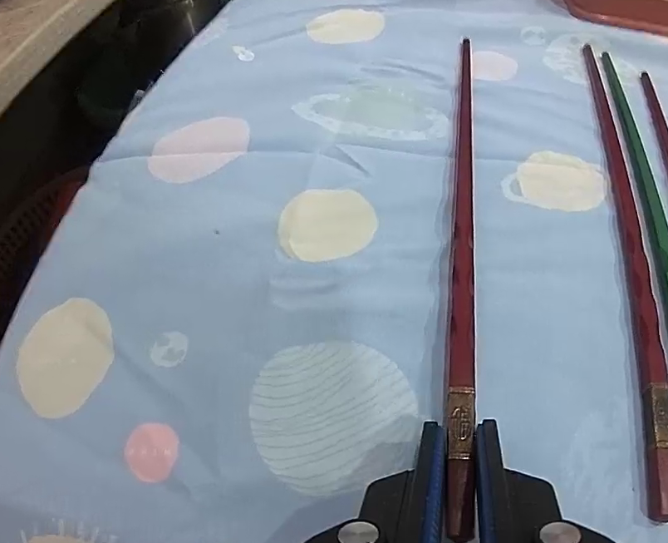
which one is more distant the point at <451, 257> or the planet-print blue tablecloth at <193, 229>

Comparing how far the point at <451, 257> and the planet-print blue tablecloth at <193, 229> are from the camera, the farther is the planet-print blue tablecloth at <193, 229>.

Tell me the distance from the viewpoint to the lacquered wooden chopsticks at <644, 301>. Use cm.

Seen from the camera, the lacquered wooden chopsticks at <644, 301> lies at a depth of 13.9 cm.

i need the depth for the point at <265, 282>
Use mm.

The point at <265, 282> lies at roughly 170 mm from the camera.

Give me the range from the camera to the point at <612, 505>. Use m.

The point at <612, 505> has a depth from the camera of 0.108 m.

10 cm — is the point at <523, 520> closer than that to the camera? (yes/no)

yes

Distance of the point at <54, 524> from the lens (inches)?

The range from the camera to the point at <54, 524> is 5.2 in.

